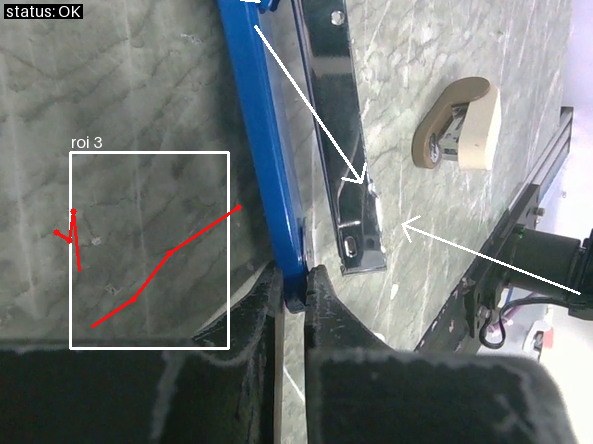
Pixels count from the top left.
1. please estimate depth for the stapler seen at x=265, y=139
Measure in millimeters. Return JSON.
{"result_mm": 119}
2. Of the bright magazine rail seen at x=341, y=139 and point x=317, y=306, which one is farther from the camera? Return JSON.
{"result": "bright magazine rail seen at x=341, y=139"}
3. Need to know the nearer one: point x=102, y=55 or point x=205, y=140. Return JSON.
{"result": "point x=102, y=55"}
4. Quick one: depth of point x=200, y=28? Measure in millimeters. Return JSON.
{"result_mm": 120}
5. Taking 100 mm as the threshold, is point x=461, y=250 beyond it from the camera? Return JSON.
{"result": true}
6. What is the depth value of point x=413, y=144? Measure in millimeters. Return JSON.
{"result_mm": 228}
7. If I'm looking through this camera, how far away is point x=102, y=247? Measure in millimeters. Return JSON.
{"result_mm": 113}
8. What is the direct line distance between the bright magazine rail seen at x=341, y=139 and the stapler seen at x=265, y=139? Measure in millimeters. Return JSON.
{"result_mm": 24}
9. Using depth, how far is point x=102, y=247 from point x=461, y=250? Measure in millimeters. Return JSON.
{"result_mm": 288}
